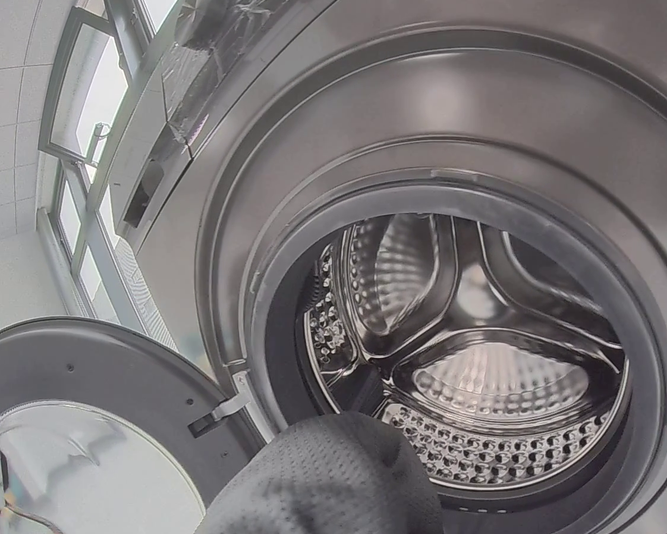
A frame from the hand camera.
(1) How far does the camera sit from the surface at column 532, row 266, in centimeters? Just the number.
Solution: 37.6
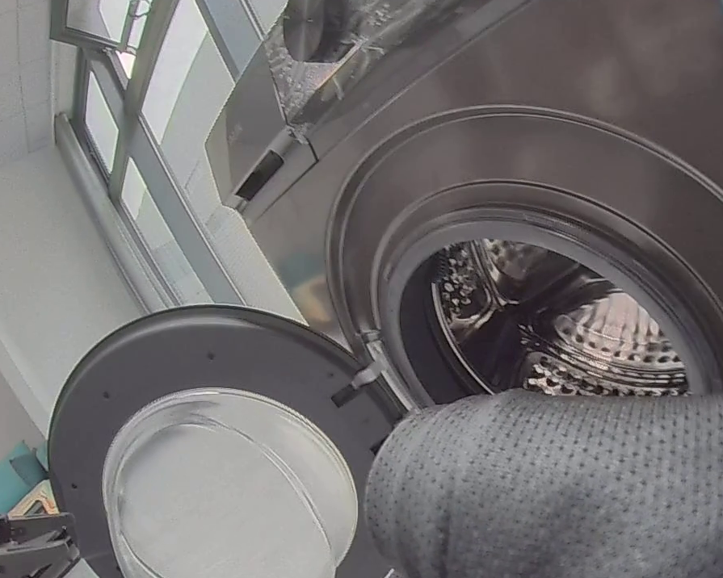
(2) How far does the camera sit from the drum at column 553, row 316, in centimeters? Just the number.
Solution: 64.0
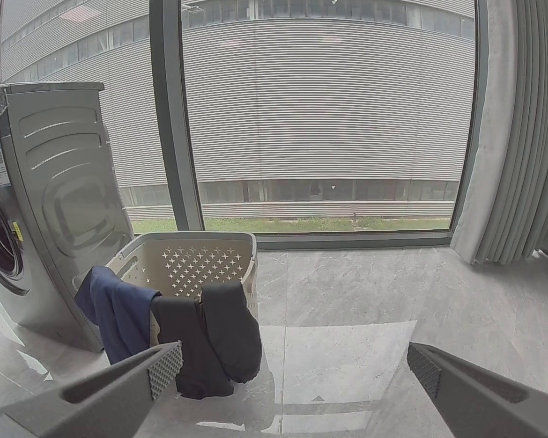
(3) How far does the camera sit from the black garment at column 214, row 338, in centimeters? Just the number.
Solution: 47.0
